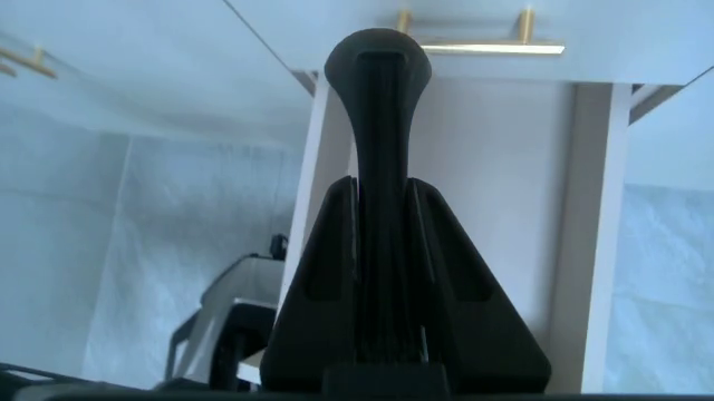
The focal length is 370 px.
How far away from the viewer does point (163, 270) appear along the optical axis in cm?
113.0

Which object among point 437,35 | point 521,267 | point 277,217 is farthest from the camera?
point 277,217

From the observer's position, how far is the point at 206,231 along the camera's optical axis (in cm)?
107.5

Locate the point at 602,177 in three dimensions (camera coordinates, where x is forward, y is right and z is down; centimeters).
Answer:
(40.1, 27.6, -2.5)

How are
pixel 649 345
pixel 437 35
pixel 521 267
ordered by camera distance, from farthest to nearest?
1. pixel 649 345
2. pixel 521 267
3. pixel 437 35

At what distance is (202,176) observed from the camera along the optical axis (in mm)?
1089

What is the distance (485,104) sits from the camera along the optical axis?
22.60 inches

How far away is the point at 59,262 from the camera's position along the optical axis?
1045 mm

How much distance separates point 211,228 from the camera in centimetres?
107.1

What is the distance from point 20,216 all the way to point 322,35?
1.014m

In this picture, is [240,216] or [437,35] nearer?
[437,35]

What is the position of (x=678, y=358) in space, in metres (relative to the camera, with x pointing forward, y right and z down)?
(0.722, 0.650, 0.317)

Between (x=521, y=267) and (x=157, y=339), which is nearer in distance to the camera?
(x=521, y=267)

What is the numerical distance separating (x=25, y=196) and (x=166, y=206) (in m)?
0.329

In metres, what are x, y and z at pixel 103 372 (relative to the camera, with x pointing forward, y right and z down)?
(1.211, -0.842, 0.579)

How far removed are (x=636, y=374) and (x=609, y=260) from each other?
547 mm

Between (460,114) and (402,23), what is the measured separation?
29.1cm

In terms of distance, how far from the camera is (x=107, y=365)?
120.5 cm

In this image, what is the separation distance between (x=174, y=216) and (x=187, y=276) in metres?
0.188

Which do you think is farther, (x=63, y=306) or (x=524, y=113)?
(x=63, y=306)

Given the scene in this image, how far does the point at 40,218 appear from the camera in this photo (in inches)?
38.01

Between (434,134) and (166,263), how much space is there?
940 millimetres

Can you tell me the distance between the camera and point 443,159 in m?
0.585
